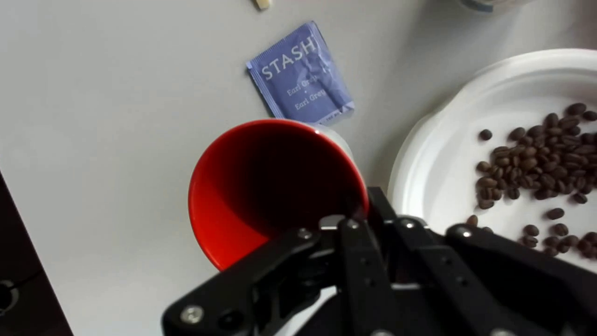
Q1. Does a 10cm opening suffice to grasp the blue tea packet across its width?
A1. yes

Q2. Depth-wise, which is further back, the cup located at <276, 178> or the blue tea packet?
A2. The more distant is the blue tea packet.

